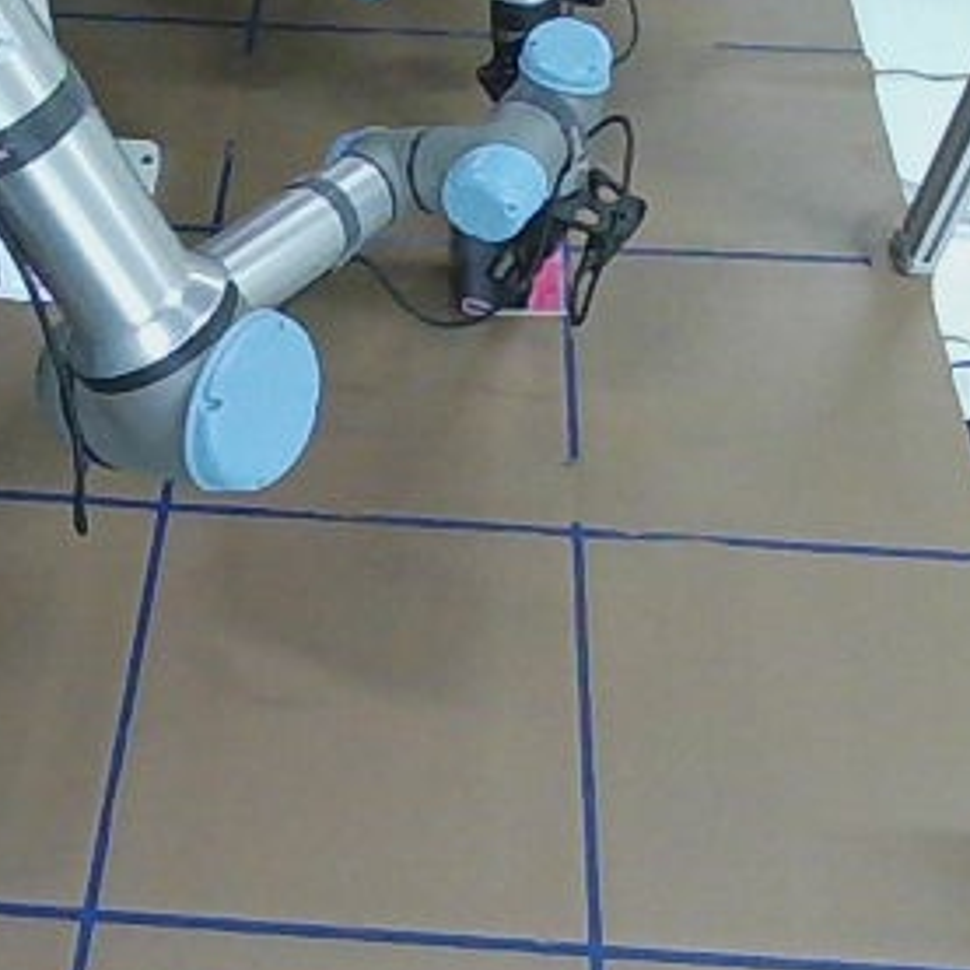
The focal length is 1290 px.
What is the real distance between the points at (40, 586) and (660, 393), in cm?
65.4
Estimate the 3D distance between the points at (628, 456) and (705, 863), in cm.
42.3
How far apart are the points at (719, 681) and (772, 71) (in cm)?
90.8
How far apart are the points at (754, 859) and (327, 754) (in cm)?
35.9
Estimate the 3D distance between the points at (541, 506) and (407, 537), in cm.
13.8
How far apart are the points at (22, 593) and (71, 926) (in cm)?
32.2
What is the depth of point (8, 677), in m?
1.14
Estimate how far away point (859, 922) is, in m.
1.02
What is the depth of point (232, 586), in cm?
119.6
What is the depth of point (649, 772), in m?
1.09
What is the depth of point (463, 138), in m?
1.09
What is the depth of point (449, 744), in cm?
110.7
